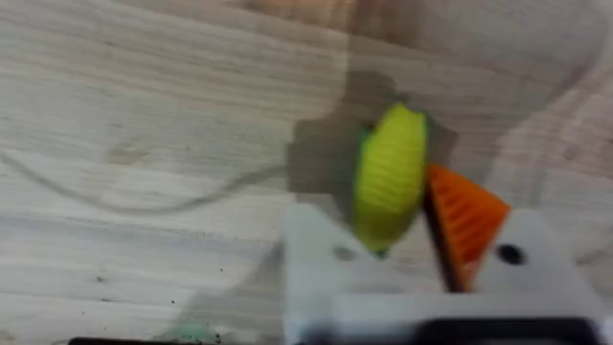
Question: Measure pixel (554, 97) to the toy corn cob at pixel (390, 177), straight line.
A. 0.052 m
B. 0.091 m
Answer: B

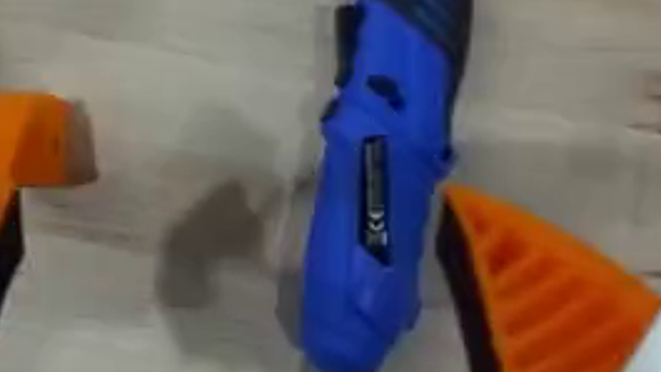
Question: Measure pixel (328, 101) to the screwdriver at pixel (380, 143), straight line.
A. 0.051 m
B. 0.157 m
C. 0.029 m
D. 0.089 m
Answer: A

